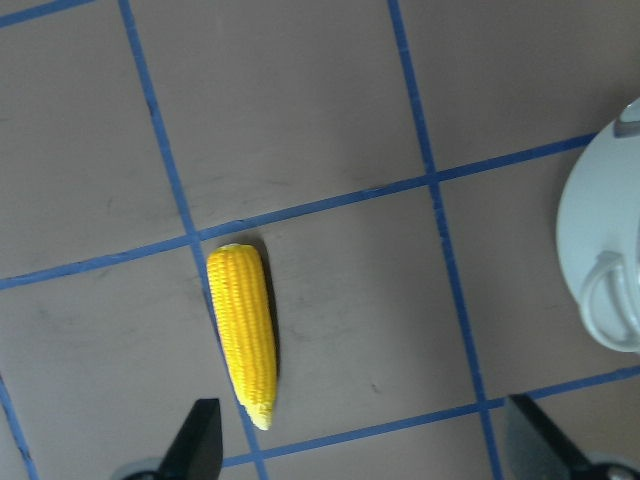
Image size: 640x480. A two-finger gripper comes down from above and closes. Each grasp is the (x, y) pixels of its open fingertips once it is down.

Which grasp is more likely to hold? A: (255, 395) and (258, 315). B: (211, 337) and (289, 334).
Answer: B

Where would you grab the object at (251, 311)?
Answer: [[216, 340], [285, 330]]

